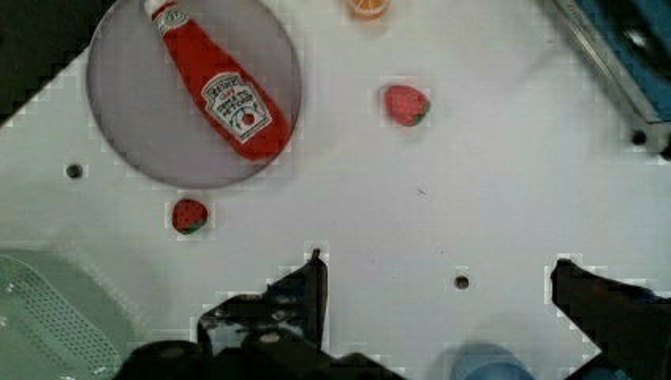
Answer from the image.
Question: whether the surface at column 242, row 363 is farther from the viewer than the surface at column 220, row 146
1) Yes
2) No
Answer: 2

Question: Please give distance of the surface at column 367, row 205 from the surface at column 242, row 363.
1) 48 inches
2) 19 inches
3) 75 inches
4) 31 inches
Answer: 2

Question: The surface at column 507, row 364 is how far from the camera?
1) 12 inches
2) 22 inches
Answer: 2

